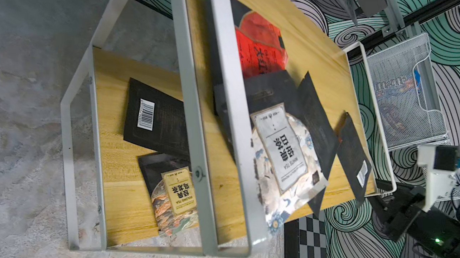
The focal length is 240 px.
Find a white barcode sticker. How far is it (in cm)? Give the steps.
Position in the image: (146, 111)
Opposite edges: (144, 129), (147, 100)
Apparent size = sqrt((147 - 144)^2 + (129 - 100)^2) = 29 px
Physical size ≈ 3.4 cm
Depth = focal length * physical size / apparent size = 240 * 3.4 / 29 = 28.1 cm
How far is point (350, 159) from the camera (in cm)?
28.2
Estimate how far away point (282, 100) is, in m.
0.168
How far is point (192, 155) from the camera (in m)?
0.129
